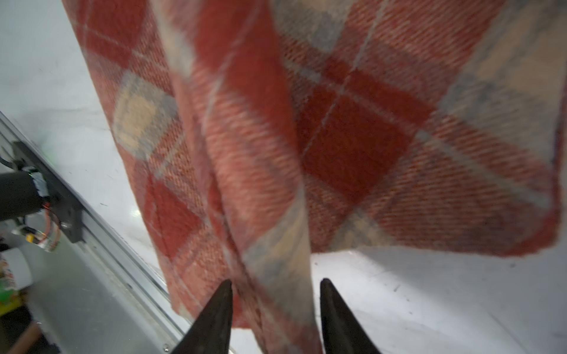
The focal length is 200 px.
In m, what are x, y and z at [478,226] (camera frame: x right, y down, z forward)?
(0.085, 0.020, 0.082)

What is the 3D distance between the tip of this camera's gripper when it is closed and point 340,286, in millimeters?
54

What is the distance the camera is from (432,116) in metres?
0.080

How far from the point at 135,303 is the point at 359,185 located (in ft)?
1.030

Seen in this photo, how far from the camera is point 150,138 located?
13.6cm

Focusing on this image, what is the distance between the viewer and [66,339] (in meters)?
0.446

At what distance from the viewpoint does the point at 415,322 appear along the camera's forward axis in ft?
0.359

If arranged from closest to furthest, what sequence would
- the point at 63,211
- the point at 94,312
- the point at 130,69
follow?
1. the point at 130,69
2. the point at 63,211
3. the point at 94,312

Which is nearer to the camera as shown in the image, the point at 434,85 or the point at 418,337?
the point at 434,85

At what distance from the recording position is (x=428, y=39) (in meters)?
0.074

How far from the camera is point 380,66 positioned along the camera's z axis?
0.267 feet

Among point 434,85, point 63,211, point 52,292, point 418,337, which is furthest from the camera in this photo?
point 52,292

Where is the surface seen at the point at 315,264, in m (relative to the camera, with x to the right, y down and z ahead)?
(0.026, 0.055, 0.130)

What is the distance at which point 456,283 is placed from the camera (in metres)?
0.097

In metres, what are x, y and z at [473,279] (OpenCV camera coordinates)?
(0.094, 0.047, 0.094)

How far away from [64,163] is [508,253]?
434 millimetres

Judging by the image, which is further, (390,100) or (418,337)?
(418,337)

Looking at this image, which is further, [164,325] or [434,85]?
[164,325]

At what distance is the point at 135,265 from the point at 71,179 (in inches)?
5.99

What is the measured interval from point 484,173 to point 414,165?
0.024m

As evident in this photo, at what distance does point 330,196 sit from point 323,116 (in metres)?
0.039

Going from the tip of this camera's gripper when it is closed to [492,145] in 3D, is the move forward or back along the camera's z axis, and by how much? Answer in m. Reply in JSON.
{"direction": "back", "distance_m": 0.019}

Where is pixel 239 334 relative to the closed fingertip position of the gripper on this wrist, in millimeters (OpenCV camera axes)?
(-31, 83, 81)

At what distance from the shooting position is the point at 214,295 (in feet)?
0.263

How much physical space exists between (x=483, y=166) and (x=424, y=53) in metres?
0.048

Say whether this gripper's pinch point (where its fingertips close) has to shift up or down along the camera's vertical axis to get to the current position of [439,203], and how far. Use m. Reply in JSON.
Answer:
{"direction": "up", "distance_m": 0.039}

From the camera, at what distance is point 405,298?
0.357 ft
